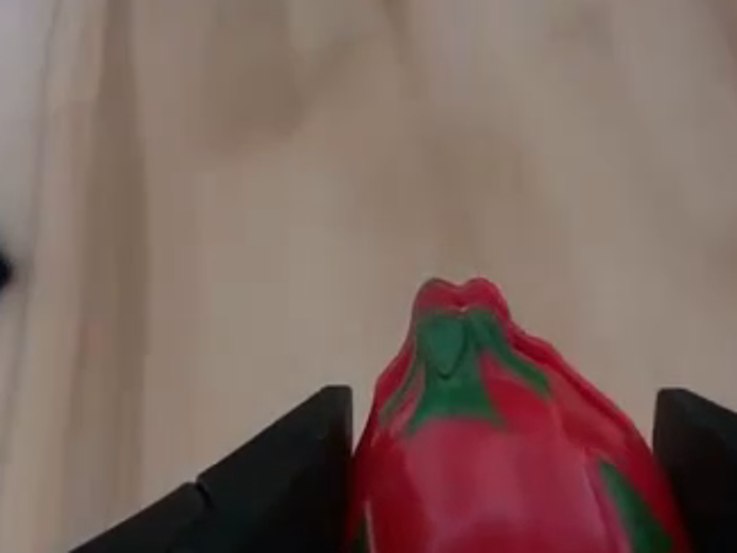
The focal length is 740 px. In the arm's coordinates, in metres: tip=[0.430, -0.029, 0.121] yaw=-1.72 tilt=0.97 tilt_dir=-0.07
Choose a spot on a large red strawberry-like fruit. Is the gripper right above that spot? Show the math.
Large red strawberry-like fruit: pixel (501, 520)
Where the gripper would land: (507, 426)
Error right in the picture ≈ -0.001 m
Error up in the picture ≈ -0.019 m
Picture right, in the arm's axes = (cos(yaw), sin(yaw)) = (cos(-1.72), sin(-1.72)) = (-0.149, -0.989)
Picture up, in the arm's axes = (-sin(yaw), cos(yaw)) = (0.989, -0.149)
Move = error right * picture right + error up * picture up = -0.001 * (-0.149, -0.989) + (-0.019) * (0.989, -0.149) = (-0.019, 0.004) m
Goal = tip + move = (0.430, -0.029) + (-0.019, 0.004) = (0.411, -0.025) m
Distance to move = sqrt((-0.019)^2 + 0.004^2) = 0.019 m
Lined up (within 0.02 m)? 0.019 < 0.02, so yes
